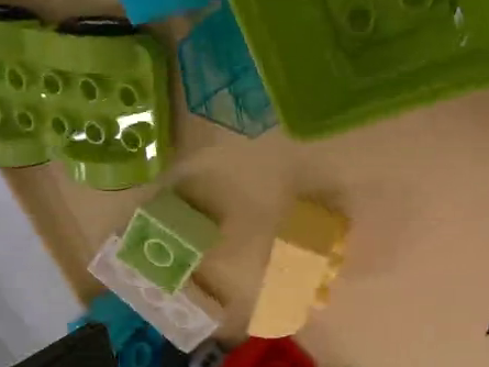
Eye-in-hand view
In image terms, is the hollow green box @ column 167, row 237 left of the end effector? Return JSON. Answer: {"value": true}
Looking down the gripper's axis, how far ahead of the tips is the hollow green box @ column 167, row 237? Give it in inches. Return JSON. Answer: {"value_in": 3.1}
